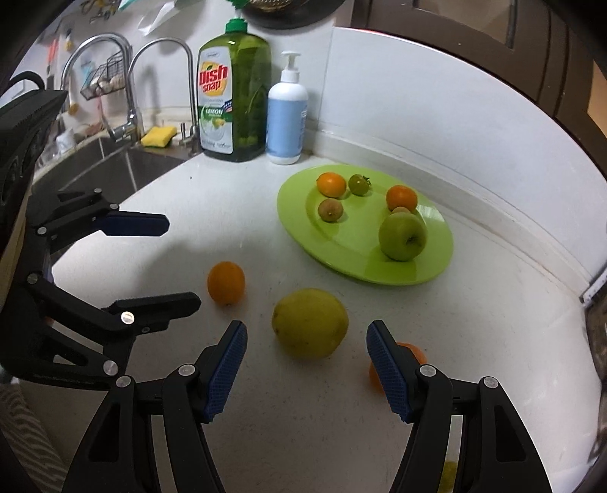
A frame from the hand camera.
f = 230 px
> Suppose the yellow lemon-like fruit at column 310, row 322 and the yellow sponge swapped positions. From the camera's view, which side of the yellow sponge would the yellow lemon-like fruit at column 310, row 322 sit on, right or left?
left
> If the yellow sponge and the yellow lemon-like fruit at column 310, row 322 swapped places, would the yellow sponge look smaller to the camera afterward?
no
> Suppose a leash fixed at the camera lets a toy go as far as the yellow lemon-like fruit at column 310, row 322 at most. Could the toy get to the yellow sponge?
no
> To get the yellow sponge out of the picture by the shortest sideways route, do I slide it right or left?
left
